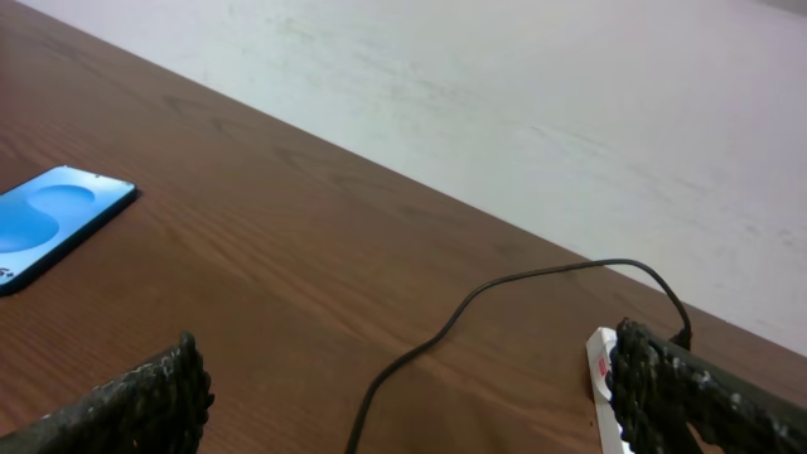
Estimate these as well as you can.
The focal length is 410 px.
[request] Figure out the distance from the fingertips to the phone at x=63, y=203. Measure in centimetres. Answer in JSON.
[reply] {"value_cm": 37}
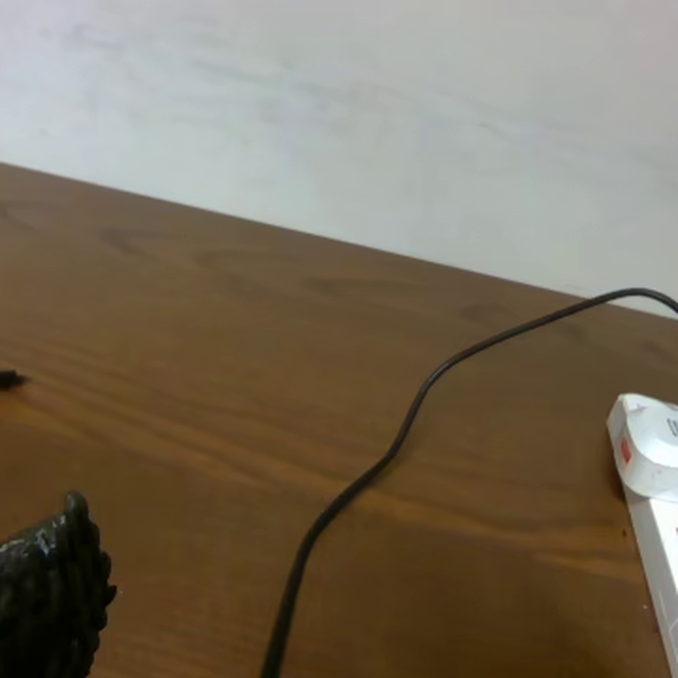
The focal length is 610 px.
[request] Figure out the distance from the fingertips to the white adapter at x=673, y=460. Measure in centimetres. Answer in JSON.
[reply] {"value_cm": 27}
